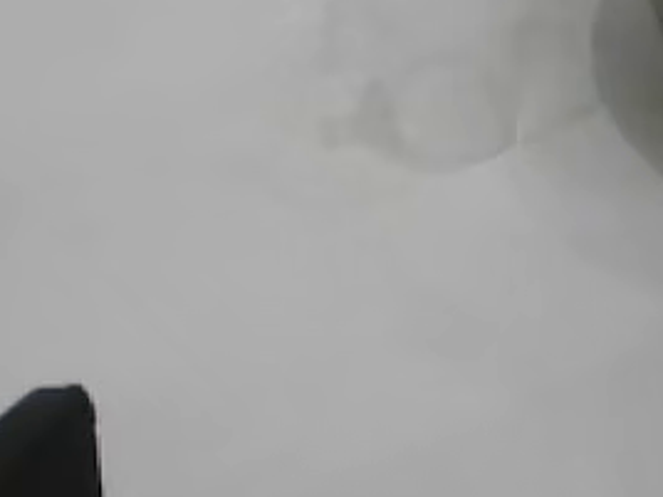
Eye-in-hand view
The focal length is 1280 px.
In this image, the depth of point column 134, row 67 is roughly 57.4 cm.
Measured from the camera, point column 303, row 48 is 57.2 cm away.
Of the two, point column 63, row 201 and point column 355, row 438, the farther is point column 63, row 201.
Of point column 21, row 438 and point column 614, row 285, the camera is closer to point column 21, row 438.
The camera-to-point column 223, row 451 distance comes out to 45.2 cm.
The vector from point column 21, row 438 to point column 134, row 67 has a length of 48.0 cm.
